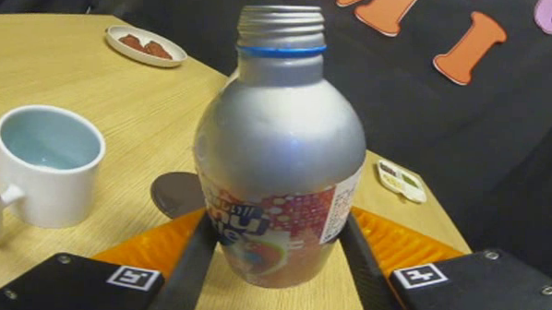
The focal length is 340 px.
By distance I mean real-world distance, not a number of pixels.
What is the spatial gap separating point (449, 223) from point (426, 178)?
263 mm

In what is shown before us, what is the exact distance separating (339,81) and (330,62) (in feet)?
0.202

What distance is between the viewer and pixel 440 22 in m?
0.668

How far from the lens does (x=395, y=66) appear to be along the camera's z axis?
741mm

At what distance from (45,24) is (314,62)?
1.805 feet

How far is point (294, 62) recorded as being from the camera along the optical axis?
0.090 meters

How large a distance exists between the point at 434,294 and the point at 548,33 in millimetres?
1025

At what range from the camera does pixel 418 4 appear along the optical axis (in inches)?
25.92

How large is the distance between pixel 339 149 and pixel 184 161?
0.261 meters

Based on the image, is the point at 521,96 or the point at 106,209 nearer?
the point at 106,209

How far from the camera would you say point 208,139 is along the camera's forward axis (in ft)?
0.343

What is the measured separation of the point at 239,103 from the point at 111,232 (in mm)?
165

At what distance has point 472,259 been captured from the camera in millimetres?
83

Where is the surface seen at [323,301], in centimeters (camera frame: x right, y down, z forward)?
(3.8, 15.2, 24.6)

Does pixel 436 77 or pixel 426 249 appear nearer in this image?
pixel 426 249

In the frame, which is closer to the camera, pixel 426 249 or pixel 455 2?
pixel 426 249

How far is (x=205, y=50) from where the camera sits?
805 millimetres

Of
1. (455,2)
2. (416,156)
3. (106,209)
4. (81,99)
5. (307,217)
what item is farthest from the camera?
(416,156)

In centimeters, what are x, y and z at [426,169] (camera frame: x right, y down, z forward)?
(40.5, 5.4, 83.6)

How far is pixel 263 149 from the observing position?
95 mm

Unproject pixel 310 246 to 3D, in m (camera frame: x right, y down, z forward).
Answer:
(0.013, 0.045, 0.127)

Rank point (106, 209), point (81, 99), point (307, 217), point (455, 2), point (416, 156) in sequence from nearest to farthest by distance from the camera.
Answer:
1. point (307, 217)
2. point (106, 209)
3. point (81, 99)
4. point (455, 2)
5. point (416, 156)

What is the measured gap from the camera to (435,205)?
687 mm
